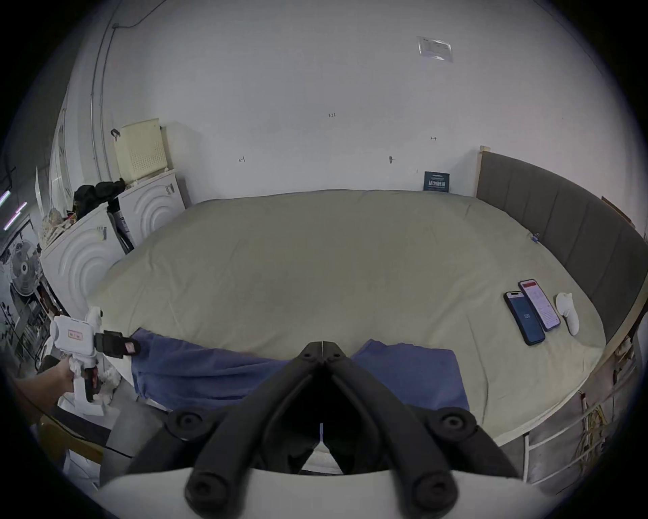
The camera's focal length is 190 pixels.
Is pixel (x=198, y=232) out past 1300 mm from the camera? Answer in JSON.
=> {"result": false}
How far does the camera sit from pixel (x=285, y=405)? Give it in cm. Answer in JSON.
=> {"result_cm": 5.5}
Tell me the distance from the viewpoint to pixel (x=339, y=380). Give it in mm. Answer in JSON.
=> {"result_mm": 72}
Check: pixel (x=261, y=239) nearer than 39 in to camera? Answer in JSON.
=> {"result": true}
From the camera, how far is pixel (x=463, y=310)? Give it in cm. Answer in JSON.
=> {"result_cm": 31.6}
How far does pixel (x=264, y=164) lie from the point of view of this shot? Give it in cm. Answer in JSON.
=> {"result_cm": 113.3}
